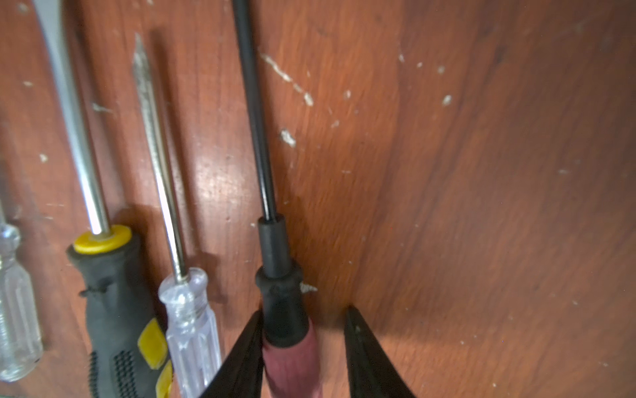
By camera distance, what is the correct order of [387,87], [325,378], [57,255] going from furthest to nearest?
[325,378], [57,255], [387,87]

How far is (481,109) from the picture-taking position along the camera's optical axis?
0.208ft

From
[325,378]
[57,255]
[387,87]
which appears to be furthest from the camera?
[325,378]

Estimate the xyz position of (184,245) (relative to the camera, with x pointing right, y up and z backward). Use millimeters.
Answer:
(-45, -16, -81)

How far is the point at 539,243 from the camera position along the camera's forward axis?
80 mm

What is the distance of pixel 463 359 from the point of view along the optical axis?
10.3 cm

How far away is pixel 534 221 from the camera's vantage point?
7.6 centimetres

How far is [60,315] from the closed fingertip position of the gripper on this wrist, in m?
0.110

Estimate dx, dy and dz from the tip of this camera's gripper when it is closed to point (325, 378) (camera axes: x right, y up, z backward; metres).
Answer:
(0.007, -0.033, -0.015)

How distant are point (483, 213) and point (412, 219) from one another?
2.4 cm

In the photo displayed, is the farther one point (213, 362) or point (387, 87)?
point (213, 362)

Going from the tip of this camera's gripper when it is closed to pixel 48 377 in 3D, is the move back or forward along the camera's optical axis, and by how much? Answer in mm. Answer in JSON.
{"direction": "forward", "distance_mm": 20}

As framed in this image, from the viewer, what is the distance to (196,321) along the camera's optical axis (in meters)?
0.082

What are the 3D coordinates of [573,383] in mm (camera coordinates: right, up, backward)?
(129, -85, -108)

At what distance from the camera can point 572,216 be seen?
75 millimetres

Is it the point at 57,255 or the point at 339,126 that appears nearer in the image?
the point at 339,126

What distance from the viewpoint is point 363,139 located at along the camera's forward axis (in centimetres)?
6.7

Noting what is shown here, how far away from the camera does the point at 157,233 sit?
81 mm

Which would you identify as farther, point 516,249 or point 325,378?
point 325,378

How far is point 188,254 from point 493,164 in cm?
10.8

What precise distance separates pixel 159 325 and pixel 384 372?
0.088 metres

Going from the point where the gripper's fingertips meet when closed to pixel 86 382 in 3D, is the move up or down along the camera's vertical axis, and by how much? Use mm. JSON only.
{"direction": "down", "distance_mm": 40}

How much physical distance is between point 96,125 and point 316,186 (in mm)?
69

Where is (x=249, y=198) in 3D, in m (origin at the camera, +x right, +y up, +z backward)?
(-0.020, -0.001, -0.074)

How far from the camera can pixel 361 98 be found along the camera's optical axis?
2.46 inches

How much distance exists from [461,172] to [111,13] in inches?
4.15
